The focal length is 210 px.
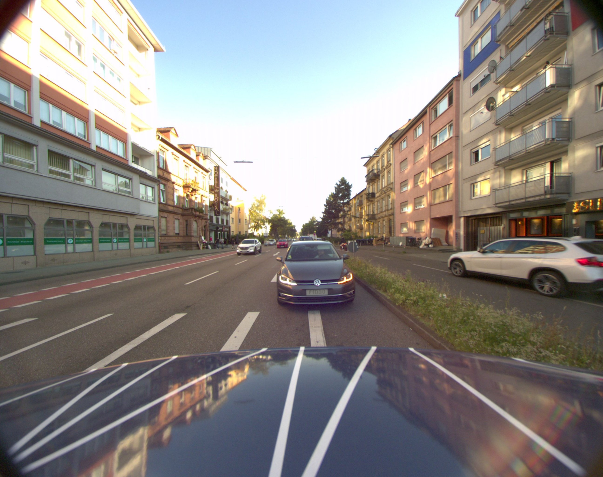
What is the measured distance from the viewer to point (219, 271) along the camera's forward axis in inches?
451

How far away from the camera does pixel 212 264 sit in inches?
582

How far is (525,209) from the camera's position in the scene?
13304 millimetres

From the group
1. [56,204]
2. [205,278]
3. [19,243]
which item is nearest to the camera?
[205,278]

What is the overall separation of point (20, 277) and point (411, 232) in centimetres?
3271

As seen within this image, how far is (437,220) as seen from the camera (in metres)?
22.6

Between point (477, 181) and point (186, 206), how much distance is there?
3315 centimetres

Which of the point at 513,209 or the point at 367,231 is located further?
the point at 367,231

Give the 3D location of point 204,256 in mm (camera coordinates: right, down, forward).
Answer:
(-10372, 1655, 22271)

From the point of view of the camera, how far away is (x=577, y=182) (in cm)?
1075

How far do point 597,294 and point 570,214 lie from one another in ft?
33.9

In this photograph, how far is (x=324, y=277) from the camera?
4468 millimetres

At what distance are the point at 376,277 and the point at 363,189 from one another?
42.3 m

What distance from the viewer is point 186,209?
28183 mm

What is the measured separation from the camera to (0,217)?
11331 mm

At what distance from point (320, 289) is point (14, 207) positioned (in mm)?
17813

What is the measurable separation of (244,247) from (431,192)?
67.0ft

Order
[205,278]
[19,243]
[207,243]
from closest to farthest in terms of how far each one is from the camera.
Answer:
[205,278], [19,243], [207,243]

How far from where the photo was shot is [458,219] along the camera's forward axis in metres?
18.9

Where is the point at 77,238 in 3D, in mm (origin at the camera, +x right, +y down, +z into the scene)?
(-16240, -171, 15250)

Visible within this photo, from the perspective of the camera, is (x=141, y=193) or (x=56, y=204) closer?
(x=56, y=204)

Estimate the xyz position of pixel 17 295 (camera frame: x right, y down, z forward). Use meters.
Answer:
(-10.05, 1.92, 7.45)

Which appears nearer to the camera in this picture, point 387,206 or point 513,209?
point 513,209
